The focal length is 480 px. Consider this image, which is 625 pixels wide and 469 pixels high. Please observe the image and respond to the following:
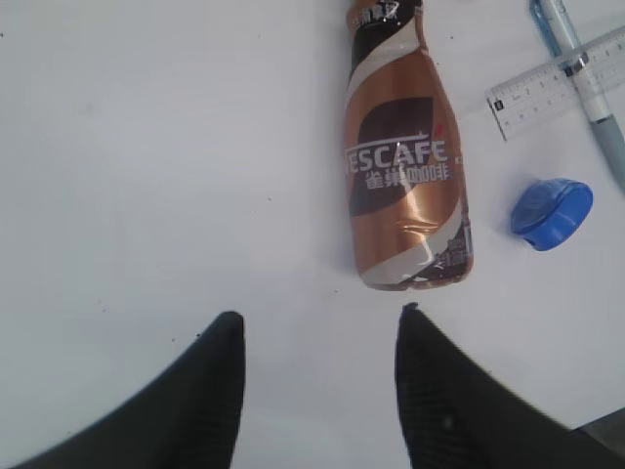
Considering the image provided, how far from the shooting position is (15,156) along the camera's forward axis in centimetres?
24.2

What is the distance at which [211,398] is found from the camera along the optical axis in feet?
0.28

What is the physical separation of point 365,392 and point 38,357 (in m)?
0.17

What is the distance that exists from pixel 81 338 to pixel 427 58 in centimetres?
22.2

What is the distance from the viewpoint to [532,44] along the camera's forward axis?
279 mm

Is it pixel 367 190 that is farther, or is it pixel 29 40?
pixel 29 40

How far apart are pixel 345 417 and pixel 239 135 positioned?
16.7 centimetres

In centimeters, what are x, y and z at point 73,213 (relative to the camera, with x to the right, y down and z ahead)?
(-12.2, -0.3, 24.7)

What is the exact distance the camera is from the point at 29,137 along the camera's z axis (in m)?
0.24

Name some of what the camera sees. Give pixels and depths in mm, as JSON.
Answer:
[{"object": "pen", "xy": [584, 68], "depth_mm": 272}, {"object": "coffee bottle", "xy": [401, 171], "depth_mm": 213}]

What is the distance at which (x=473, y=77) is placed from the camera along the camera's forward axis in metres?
0.27

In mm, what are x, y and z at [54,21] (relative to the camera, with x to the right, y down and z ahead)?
(-129, -99, 243)

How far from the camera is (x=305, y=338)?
0.27 m

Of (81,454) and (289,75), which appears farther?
(289,75)

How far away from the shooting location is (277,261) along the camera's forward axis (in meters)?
0.26

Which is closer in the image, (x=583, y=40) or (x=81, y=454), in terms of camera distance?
(x=81, y=454)

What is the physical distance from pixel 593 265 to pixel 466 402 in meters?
0.25

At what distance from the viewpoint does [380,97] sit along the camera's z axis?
8.57 inches
